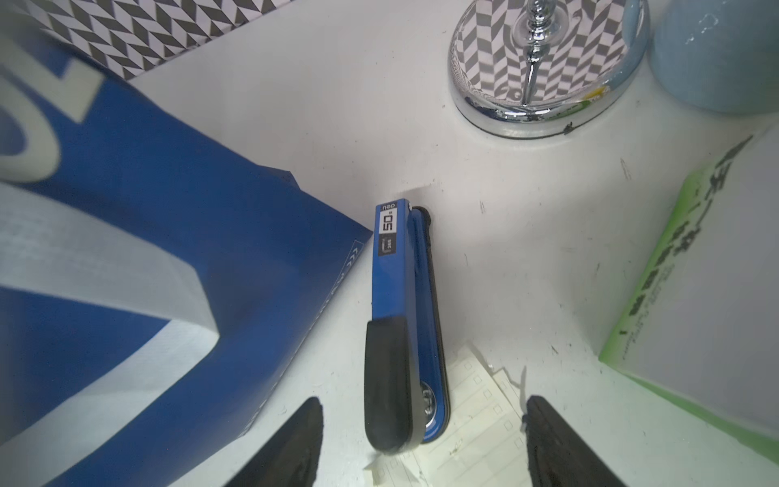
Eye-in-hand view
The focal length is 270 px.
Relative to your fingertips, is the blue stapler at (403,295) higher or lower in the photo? higher
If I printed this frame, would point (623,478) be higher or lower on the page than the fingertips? lower
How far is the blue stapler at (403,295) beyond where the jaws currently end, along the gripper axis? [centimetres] about 7.0 cm
